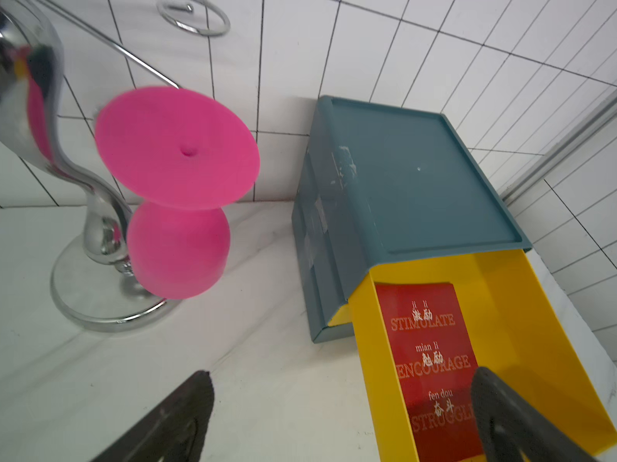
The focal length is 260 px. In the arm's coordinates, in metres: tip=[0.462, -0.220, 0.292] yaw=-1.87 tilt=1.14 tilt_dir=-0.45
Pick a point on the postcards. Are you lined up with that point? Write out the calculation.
Postcards: at (429, 351)
Where the gripper would land if lowered vertically: (261, 421)
Error right in the image ≈ 0.130 m
Error up in the image ≈ 0.044 m
Image right, in the arm's axes = (cos(yaw), sin(yaw)) = (cos(-1.87), sin(-1.87)) = (-0.295, -0.956)
Image up, in the arm's axes = (-sin(yaw), cos(yaw)) = (0.956, -0.295)
Move = error right * image right + error up * image up = 0.130 * (-0.295, -0.956) + 0.044 * (0.956, -0.295) = (0.004, -0.137) m
Goal = tip + move = (0.462, -0.220) + (0.004, -0.137) = (0.466, -0.357) m
Distance to move = sqrt(0.004^2 + (-0.137)^2) = 0.137 m
Lined up (within 0.02 m)? 0.137 >= 0.02, so no
